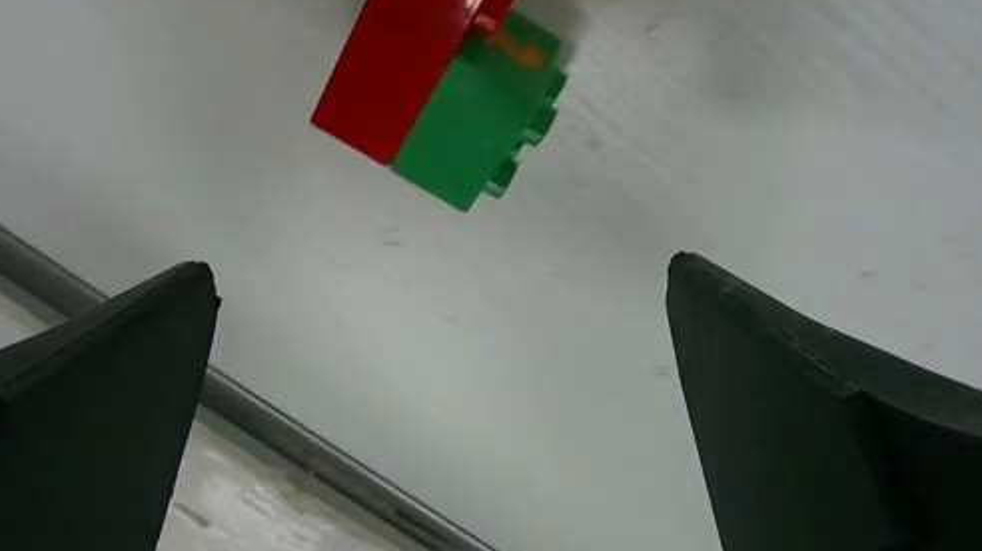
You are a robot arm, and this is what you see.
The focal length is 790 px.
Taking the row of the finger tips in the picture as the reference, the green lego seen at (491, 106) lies above it.
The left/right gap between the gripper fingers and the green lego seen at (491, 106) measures 1.0 centimetres right.
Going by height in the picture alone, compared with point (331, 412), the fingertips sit higher.
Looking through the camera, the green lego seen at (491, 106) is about 15.4 centimetres away.
